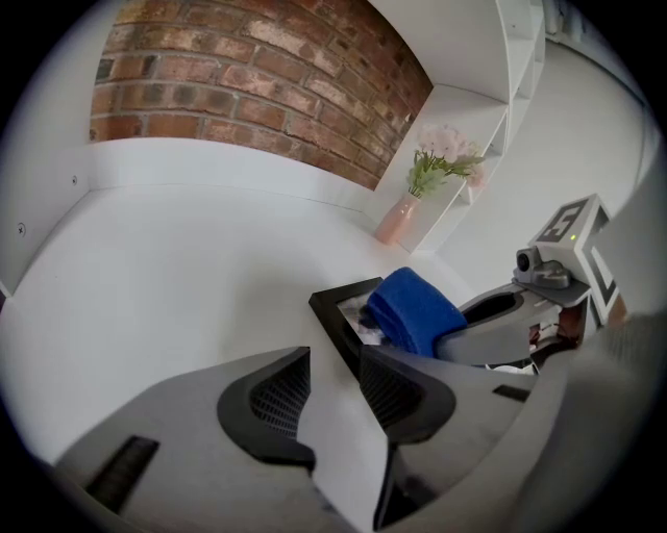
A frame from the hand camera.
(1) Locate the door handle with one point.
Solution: I can't tell, because I don't see any door handle.
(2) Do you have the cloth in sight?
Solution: Yes.
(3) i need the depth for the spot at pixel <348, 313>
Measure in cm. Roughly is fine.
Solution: 14 centimeters.
